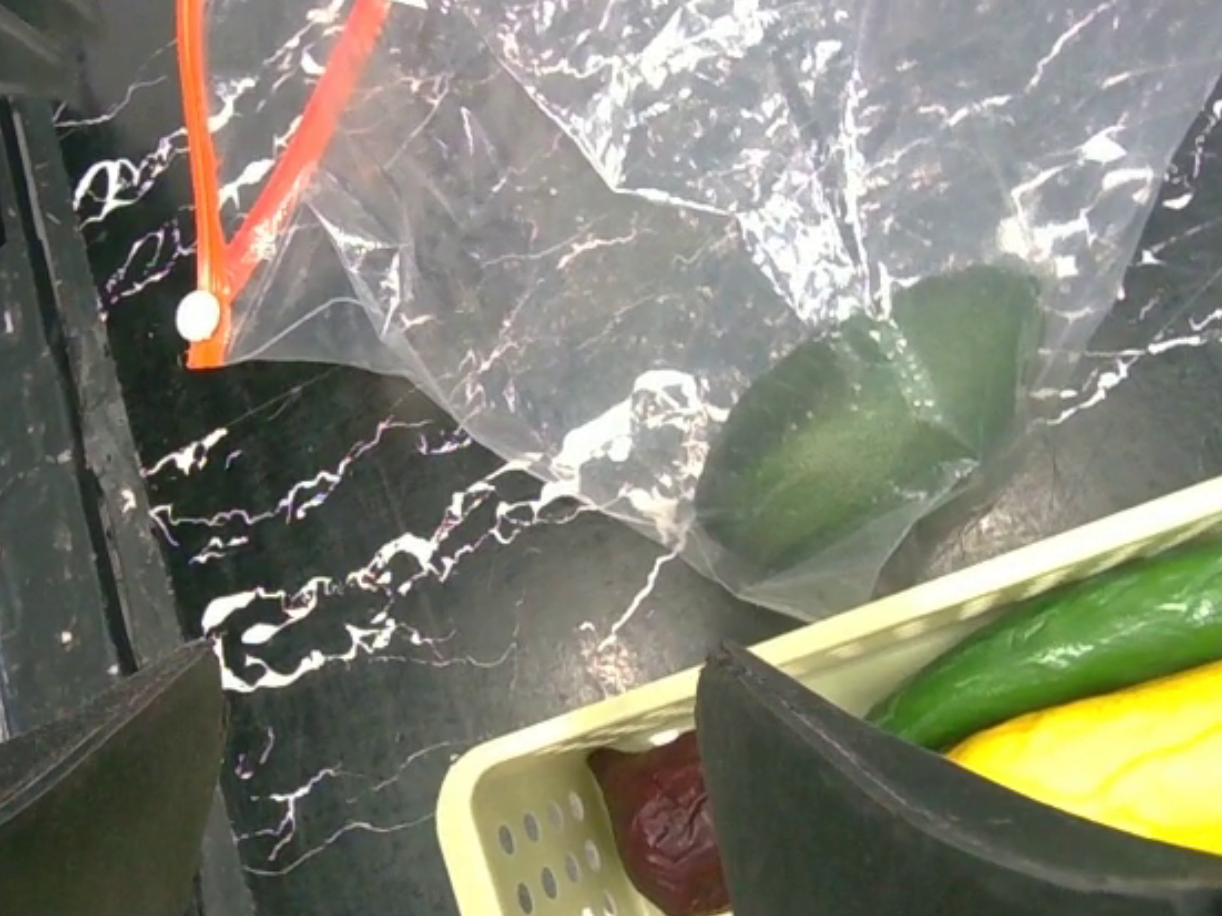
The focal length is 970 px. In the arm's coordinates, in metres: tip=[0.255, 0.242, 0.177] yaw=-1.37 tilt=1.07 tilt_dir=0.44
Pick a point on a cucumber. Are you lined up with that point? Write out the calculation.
Cucumber: at (1123, 626)
Going straight down, the gripper lands at: (667, 667)
Error right in the picture ≈ 0.114 m
Error up in the picture ≈ 0.008 m
Picture right, in the arm's axes = (cos(yaw), sin(yaw)) = (cos(-1.37), sin(-1.37)) = (0.199, -0.980)
Picture up, in the arm's axes = (-sin(yaw), cos(yaw)) = (0.980, 0.199)
Move = error right · picture right + error up · picture up = 0.114 · (0.199, -0.980) + 0.008 · (0.980, 0.199) = (0.031, -0.110) m
Goal = tip + move = (0.255, 0.242) + (0.031, -0.110) = (0.286, 0.132) m
Length of the move = √(0.031² + (-0.110)²) = 0.114 m
Lined up (within 0.02 m)? 0.114 ≥ 0.02, so no
